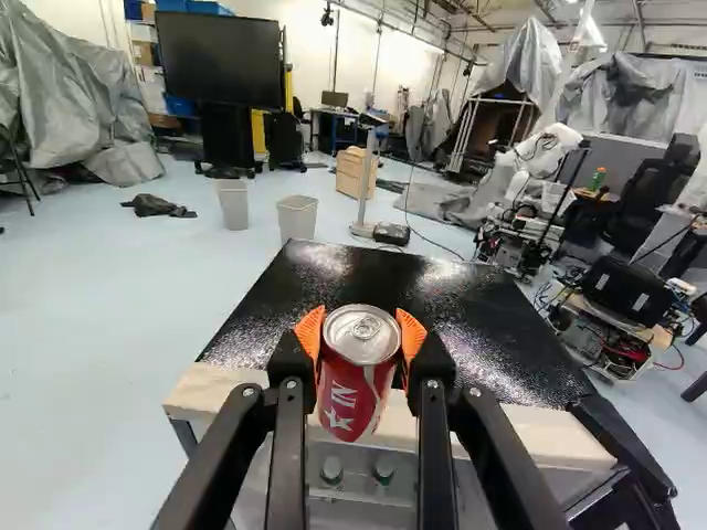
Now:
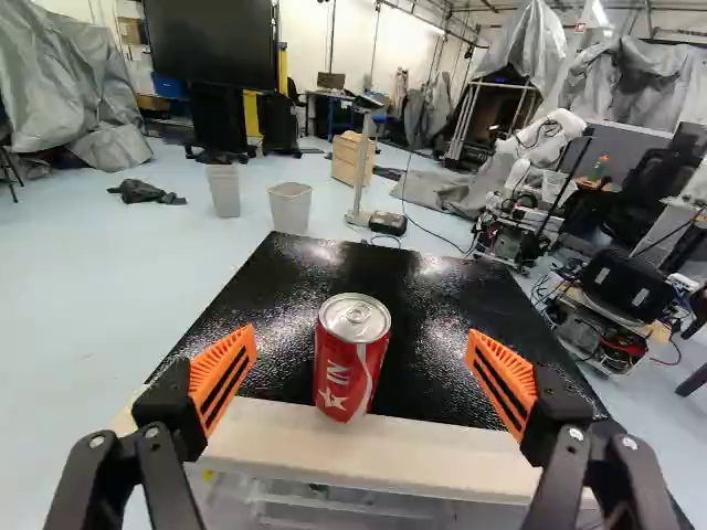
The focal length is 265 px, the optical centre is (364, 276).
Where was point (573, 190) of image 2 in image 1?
[572, 200]
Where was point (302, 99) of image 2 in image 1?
[307, 117]
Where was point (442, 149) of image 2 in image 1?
[443, 162]
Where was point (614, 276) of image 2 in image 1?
[614, 282]
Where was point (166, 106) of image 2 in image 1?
[177, 124]
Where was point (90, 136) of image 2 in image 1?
[104, 153]
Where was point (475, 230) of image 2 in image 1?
[477, 240]
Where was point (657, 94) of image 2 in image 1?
[652, 106]
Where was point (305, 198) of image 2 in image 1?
[311, 210]
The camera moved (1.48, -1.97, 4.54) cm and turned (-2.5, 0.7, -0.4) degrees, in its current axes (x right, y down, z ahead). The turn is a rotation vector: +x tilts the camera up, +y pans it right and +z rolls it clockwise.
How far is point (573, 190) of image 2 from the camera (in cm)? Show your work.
Match in image 1: (572, 200)
Lens distortion: small
Corrected for the turn = (572, 200) rotated by (2.5, -0.7, 0.4) degrees = (570, 190)
Shift in x = 570 - 573 = -3 px, too small to triangulate
Estimated depth ≈ 182.3 cm
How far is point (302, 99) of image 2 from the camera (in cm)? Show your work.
Match in image 1: (307, 117)
Lens distortion: small
Corrected for the turn = (307, 117) rotated by (2.5, -0.7, 0.4) degrees = (303, 100)
Shift in x = 303 - 302 = 1 px, too small to triangulate
Estimated depth ≈ 633.5 cm
